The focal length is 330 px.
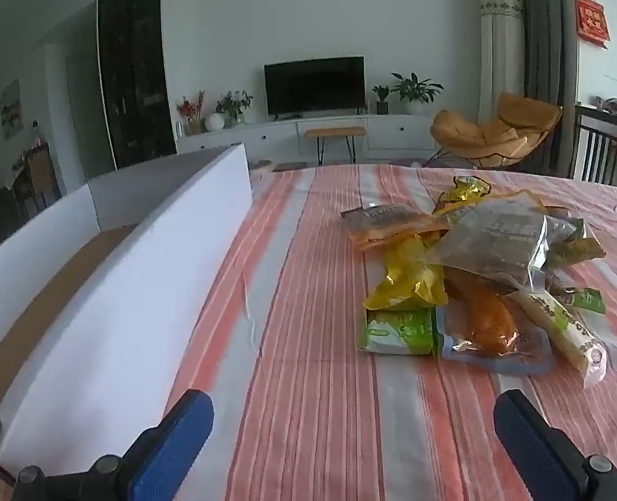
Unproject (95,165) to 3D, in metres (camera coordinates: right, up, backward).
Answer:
(-2.545, 1.088, -3.303)

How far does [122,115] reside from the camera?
2.939 meters

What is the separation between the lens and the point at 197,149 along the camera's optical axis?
9.816 ft

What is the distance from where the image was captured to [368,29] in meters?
2.481

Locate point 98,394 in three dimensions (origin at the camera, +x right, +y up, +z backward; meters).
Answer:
(-0.112, -0.068, -0.136)

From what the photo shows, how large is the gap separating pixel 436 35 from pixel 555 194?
2.734m

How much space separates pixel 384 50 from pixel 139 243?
3.046 m

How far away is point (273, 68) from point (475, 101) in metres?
1.850

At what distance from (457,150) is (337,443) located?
1999 millimetres

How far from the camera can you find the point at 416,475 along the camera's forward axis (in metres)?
0.142

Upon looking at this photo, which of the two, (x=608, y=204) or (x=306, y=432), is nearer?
(x=306, y=432)

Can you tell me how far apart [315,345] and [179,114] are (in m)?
3.362

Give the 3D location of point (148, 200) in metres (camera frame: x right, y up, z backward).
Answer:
(-0.266, 0.089, -0.507)

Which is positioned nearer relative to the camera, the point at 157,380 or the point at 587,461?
the point at 587,461

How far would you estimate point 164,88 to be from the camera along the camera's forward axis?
2791 mm

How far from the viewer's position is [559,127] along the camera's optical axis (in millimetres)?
1925

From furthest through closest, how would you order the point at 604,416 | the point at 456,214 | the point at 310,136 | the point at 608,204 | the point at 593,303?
the point at 310,136
the point at 608,204
the point at 456,214
the point at 593,303
the point at 604,416

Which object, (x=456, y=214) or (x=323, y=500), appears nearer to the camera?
(x=323, y=500)

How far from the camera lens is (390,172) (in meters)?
0.628

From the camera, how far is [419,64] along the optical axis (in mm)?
2549

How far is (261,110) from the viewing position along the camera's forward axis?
115.22 inches

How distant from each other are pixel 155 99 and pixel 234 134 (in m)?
0.977

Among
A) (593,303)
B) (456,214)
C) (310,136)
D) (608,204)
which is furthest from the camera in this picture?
(310,136)
